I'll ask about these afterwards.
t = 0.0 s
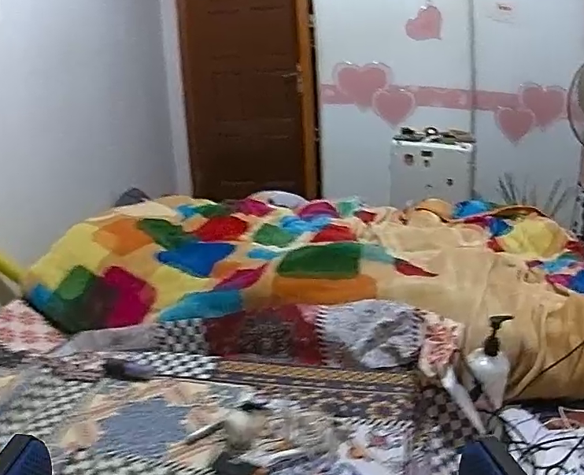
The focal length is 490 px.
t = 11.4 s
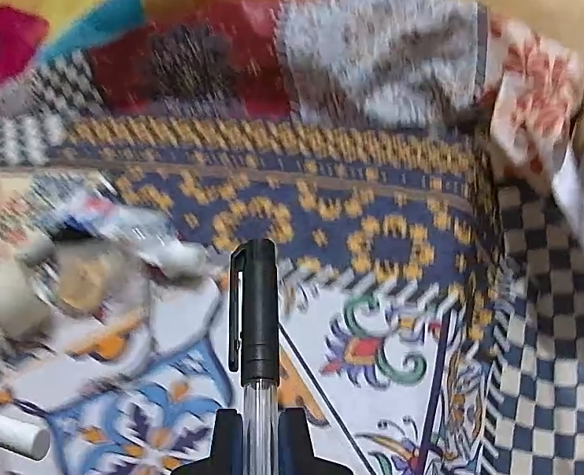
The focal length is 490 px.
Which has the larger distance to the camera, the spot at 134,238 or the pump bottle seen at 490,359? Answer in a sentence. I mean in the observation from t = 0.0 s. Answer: The spot at 134,238 lies farther out.
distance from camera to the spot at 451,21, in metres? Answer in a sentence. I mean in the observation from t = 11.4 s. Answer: I'd say 0.32 m.
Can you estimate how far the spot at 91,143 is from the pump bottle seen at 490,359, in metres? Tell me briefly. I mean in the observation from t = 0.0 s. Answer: approx 2.13 m
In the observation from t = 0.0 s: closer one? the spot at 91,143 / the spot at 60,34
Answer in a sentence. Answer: The spot at 60,34 is the nearer one.
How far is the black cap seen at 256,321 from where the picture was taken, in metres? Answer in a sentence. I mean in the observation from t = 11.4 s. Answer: It's 0.14 m away.
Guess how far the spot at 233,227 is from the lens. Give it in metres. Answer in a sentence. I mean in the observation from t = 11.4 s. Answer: It's 0.26 m away.
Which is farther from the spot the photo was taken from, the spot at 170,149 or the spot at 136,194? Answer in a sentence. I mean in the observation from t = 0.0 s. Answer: The spot at 170,149, it's more distant.
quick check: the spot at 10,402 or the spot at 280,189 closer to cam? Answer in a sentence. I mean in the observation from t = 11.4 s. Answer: The spot at 10,402 is closer to the camera.
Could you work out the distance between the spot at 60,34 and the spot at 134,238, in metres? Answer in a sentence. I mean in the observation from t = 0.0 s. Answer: The distance is about 1.43 m.
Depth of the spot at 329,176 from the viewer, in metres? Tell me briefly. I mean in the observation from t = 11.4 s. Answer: 0.28 m from the camera.
